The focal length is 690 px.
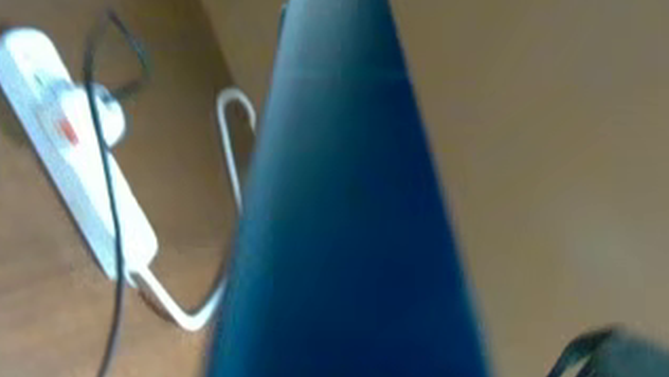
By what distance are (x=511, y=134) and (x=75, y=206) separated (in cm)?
55.8

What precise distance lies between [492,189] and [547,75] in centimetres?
16.1

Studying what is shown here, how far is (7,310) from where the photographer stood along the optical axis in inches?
17.88

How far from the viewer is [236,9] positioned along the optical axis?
1.002m

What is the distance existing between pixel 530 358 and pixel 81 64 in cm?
64.6

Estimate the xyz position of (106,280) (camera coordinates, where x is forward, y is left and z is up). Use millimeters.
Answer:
(561, 186, -75)

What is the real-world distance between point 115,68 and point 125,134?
0.080m

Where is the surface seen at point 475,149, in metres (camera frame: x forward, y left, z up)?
(0.902, -0.184, 0.051)

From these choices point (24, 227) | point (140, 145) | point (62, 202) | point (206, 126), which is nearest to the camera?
point (24, 227)

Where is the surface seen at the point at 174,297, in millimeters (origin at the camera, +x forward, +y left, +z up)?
(644, 150, -102)

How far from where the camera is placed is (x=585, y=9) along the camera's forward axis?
858 millimetres

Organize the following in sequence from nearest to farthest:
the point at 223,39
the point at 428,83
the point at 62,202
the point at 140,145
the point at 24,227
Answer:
1. the point at 24,227
2. the point at 62,202
3. the point at 140,145
4. the point at 428,83
5. the point at 223,39

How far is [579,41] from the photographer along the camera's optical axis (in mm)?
862

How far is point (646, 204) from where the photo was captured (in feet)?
2.773

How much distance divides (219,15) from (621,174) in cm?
59.6

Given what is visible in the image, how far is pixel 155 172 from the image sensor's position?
699 millimetres

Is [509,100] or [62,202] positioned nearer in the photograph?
[62,202]

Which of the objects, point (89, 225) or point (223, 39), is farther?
point (223, 39)

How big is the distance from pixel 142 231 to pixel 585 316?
57.2cm

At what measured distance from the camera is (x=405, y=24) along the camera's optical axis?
3.034ft

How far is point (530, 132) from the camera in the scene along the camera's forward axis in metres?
0.881

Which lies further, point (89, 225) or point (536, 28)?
point (536, 28)

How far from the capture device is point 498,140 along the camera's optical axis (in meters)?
0.893
